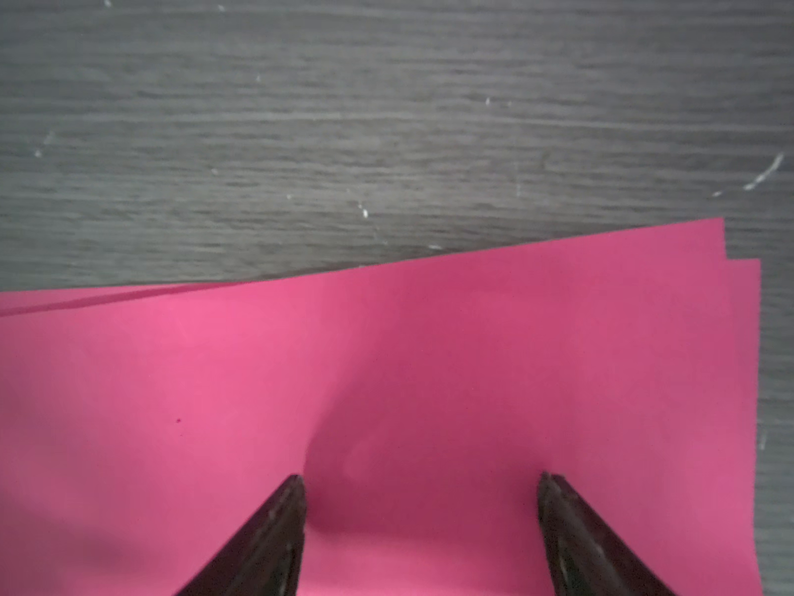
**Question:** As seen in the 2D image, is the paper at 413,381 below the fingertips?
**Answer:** No.

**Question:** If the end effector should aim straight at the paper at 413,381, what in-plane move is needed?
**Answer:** It needs 0.2 inches left and 1.1 inches up.

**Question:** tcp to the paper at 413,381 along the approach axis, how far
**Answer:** Still 0.4 inches.

